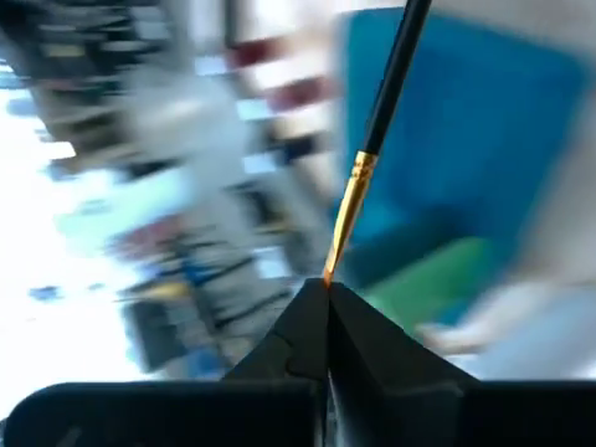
Please tell me the depth of the spot at column 158, row 200 as seen from the camera.
Options: 2.08 m | 3.95 m | 7.50 m | 14.26 m
3.95 m
Please tell me the depth of the teal rectangular plastic tray seen at column 471, row 112 as seen from the camera.
Options: 0.34 m | 0.50 m | 0.23 m
0.34 m
Please tell me the depth of the spot at column 214, row 222 as seen from the camera.
Options: 2.24 m | 7.09 m | 3.99 m
3.99 m
Please tell me the depth of the spot at column 10, row 368 as seen from the camera.
Options: 5.11 m | 8.73 m | 2.99 m
2.99 m
Please tell me the depth of the spot at column 267, row 106 as seen from the camera.
Options: 0.25 m | 0.49 m
0.49 m
Please tell me the depth of the spot at column 544, row 169 as seen from the camera.
Options: 0.20 m | 0.30 m
0.30 m
